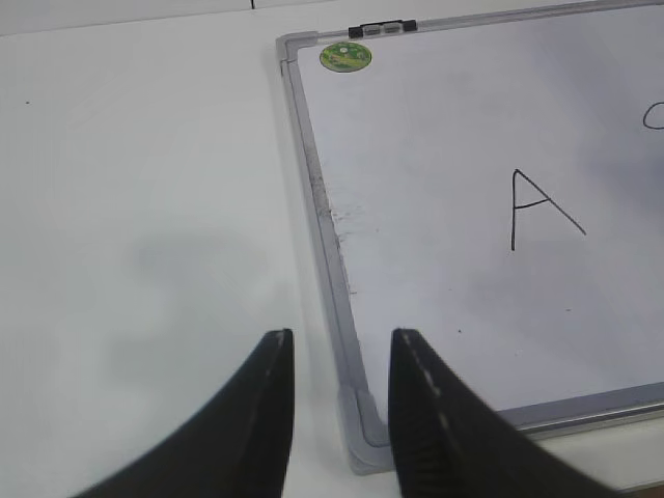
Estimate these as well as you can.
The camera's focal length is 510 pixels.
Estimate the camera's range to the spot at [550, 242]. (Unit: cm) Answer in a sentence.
Judging by eye, the spot at [550, 242] is 38.3 centimeters from the camera.
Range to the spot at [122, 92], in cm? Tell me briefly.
The spot at [122, 92] sits 52.9 centimeters from the camera.
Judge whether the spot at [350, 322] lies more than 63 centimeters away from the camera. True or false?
false
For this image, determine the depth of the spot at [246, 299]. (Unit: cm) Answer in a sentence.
Measured from the camera, the spot at [246, 299] is 36.9 centimeters away.
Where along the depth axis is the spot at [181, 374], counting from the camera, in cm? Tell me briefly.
The depth of the spot at [181, 374] is 33.5 centimeters.
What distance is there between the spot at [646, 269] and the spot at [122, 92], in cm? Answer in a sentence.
In the real scene, the spot at [646, 269] and the spot at [122, 92] are separated by 49.8 centimeters, point to point.
